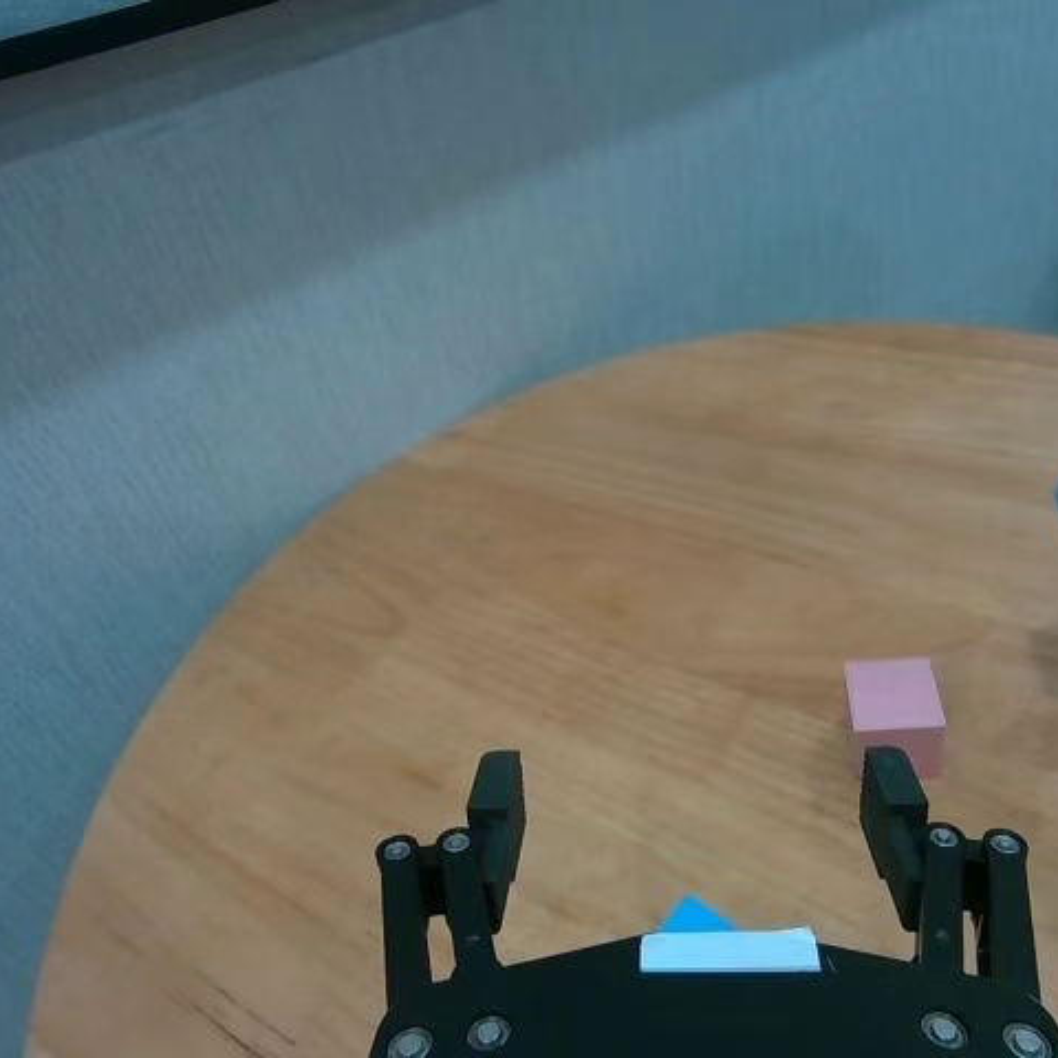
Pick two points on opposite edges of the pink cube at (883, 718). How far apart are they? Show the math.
True size ≈ 3.0 cm
Edges: (851, 718), (944, 718)
Size in pixels = 944 − 851 = 93 px
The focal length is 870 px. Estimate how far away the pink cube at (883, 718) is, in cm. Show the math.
Distance = focal length × true size ÷ size in pixels = 870 × 3.0 ÷ 93 = 28.1 cm
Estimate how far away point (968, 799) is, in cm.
29.8
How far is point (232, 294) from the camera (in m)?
0.422
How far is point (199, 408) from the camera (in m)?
0.432
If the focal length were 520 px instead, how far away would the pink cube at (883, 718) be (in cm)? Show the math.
Distance = focal length × true size ÷ size in pixels = 520 × 3.0 ÷ 93 = 16.8 cm
